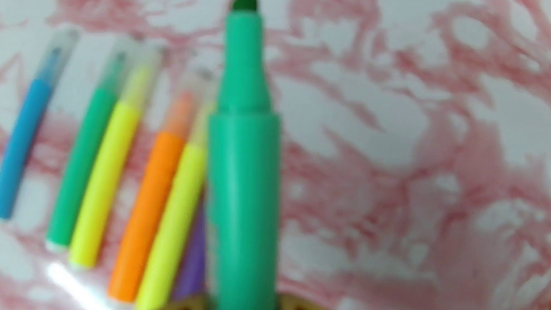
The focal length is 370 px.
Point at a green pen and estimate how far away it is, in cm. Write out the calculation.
Location: (244, 125)
Edge pixels: (207, 207), (278, 209)
Size in pixels = √((278 - 207)² + (209 - 207)²) = 71 px
Actual size ≈ 1.5 cm
Distance = focal length × actual size / size in pixels = 370 × 1.5 / 71 = 7.8 cm
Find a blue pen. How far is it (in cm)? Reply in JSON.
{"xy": [64, 40], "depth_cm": 22.7}
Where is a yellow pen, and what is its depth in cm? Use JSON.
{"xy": [105, 175], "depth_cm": 18.7}
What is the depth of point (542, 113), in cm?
18.1
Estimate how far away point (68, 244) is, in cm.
18.2
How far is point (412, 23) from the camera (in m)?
0.205
